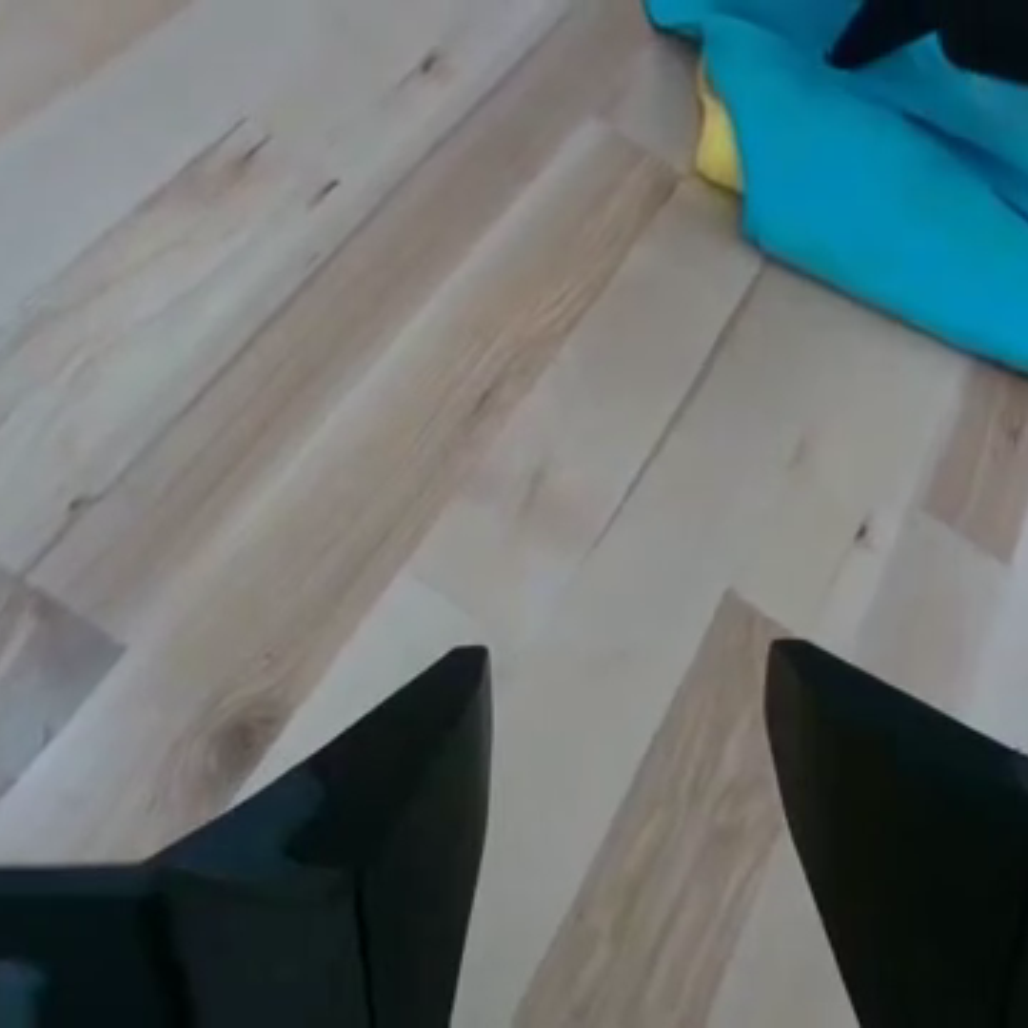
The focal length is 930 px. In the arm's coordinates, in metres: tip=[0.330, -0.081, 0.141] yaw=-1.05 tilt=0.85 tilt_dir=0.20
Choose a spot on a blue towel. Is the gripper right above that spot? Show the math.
Blue towel: at (946, 187)
Where the gripper would land: (384, 835)
Offset right in the picture: about 0.206 m
Offset up in the picture: about 0.259 m
Picture right, in the arm's axes = (cos(yaw), sin(yaw)) = (cos(-1.05), sin(-1.05)) = (0.498, -0.867)
Picture up, in the arm's axes = (-sin(yaw), cos(yaw)) = (0.867, 0.498)
Move = offset right * picture right + offset up * picture up = 0.206 * (0.498, -0.867) + 0.259 * (0.867, 0.498) = (0.327, -0.050) m
Goal = tip + move = (0.330, -0.081) + (0.327, -0.050) = (0.657, -0.131) m
Length of the move = sqrt(0.327^2 + (-0.050)^2) = 0.331 m
Lined up (within 0.02 m)? 0.331 >= 0.02, so no
